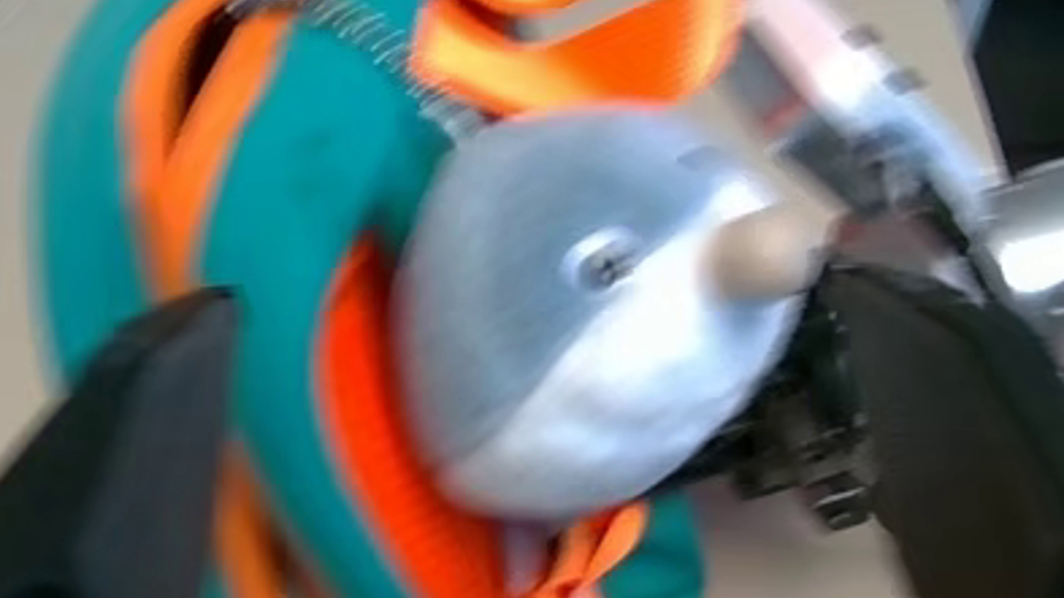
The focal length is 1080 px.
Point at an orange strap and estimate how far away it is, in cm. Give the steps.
Position in the image: (661, 50)
Edges: (417, 32), (741, 4)
Span in the image = √((741 - 417)² + (32 - 4)²) = 325 px
Real span ≈ 6.3 cm
Depth = focal length · real span / span in the image = 1080 · 6.3 / 325 = 20.9 cm
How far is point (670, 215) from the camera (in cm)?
17.3
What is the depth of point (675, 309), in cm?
17.2
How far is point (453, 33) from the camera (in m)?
0.217
